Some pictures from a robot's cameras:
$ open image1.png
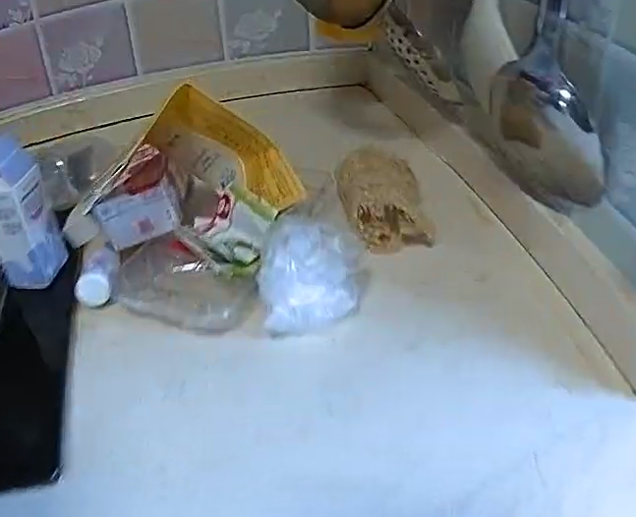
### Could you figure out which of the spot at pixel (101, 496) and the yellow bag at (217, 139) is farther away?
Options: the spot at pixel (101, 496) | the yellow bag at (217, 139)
the yellow bag at (217, 139)

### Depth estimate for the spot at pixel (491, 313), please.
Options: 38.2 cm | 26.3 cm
38.2 cm

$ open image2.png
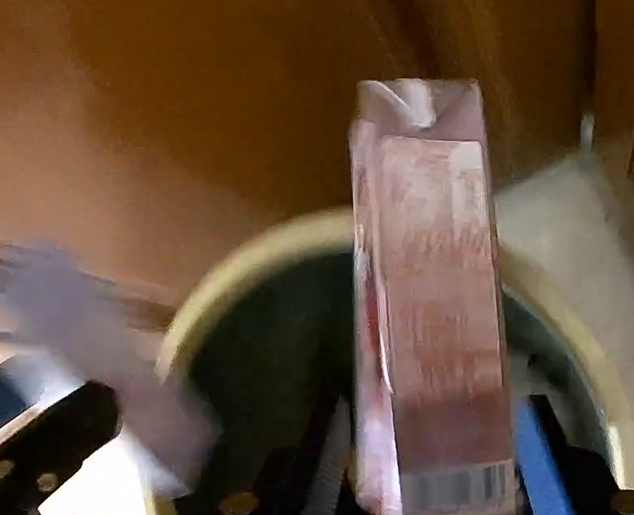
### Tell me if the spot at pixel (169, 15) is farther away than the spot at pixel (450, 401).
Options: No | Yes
Yes

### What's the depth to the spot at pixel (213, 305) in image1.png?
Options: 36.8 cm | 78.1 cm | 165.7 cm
36.8 cm

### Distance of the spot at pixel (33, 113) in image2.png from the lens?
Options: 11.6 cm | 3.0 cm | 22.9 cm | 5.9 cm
22.9 cm

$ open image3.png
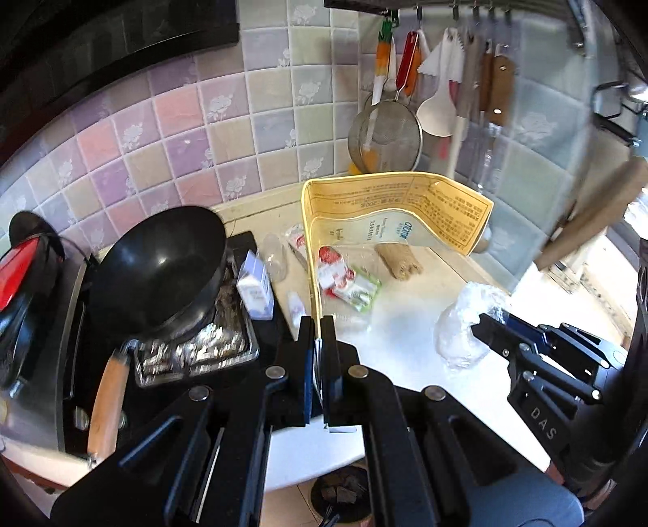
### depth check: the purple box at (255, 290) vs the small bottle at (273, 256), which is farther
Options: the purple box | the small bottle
the small bottle

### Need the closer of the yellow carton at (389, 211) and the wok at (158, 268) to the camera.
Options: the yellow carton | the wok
the yellow carton

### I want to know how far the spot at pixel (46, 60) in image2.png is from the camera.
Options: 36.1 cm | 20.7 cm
20.7 cm

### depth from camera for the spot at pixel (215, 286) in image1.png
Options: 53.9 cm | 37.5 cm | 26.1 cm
37.5 cm

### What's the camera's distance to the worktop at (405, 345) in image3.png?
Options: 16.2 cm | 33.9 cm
33.9 cm

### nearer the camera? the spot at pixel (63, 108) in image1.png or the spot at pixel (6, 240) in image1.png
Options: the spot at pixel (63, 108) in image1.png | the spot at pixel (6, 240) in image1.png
the spot at pixel (6, 240) in image1.png

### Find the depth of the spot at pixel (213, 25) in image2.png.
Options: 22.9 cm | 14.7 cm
22.9 cm

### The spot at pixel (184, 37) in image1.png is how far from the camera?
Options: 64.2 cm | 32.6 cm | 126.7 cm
64.2 cm

